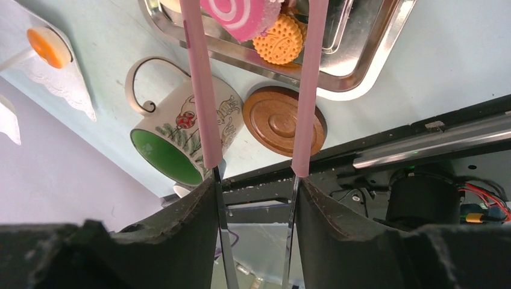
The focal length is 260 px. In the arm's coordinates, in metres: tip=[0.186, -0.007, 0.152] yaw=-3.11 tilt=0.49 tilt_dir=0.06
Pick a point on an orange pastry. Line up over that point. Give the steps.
Orange pastry: pixel (279, 45)
Where the gripper would land: (335, 50)
Error right in the image ≈ -0.049 m
Error up in the image ≈ 0.000 m
Image right, in the arm's axes = (cos(yaw), sin(yaw)) = (cos(-3.11), sin(-3.11)) = (-1.000, -0.032)
Image up, in the arm's axes = (-sin(yaw), cos(yaw)) = (0.032, -1.000)
Move = error right * image right + error up * image up = -0.049 * (-1.000, -0.032) + 0.000 * (0.032, -1.000) = (0.049, 0.002) m
Goal = tip + move = (0.186, -0.007) + (0.049, 0.002) = (0.235, -0.005) m
Length of the move = sqrt(0.049^2 + 0.002^2) = 0.049 m
Lined up before the move (within 0.02 m)? 0.049 >= 0.02, so no
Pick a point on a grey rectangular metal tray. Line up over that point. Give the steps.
Grey rectangular metal tray: pixel (364, 21)
Where the gripper would land: (335, 50)
Error right in the image ≈ 0.017 m
Error up in the image ≈ 0.030 m
Image right, in the arm's axes = (cos(yaw), sin(yaw)) = (cos(-3.11), sin(-3.11)) = (-1.000, -0.032)
Image up, in the arm's axes = (-sin(yaw), cos(yaw)) = (0.032, -1.000)
Move = error right * image right + error up * image up = 0.017 * (-1.000, -0.032) + 0.030 * (0.032, -1.000) = (-0.016, -0.031) m
Goal = tip + move = (0.186, -0.007) + (-0.016, -0.031) = (0.170, -0.038) m
Length of the move = sqrt((-0.016)^2 + (-0.031)^2) = 0.035 m
Lined up before the move (within 0.02 m)? 0.035 >= 0.02, so no
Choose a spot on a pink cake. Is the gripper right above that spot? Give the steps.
Pink cake: pixel (245, 16)
Where the gripper would land: (335, 50)
Error right in the image ≈ -0.064 m
Error up in the image ≈ 0.035 m
Image right, in the arm's axes = (cos(yaw), sin(yaw)) = (cos(-3.11), sin(-3.11)) = (-1.000, -0.032)
Image up, in the arm's axes = (-sin(yaw), cos(yaw)) = (0.032, -1.000)
Move = error right * image right + error up * image up = -0.064 * (-1.000, -0.032) + 0.035 * (0.032, -1.000) = (0.065, -0.033) m
Goal = tip + move = (0.186, -0.007) + (0.065, -0.033) = (0.251, -0.040) m
Length of the move = sqrt(0.065^2 + (-0.033)^2) = 0.073 m
Lined up (within 0.02 m)? 0.073 >= 0.02, so no
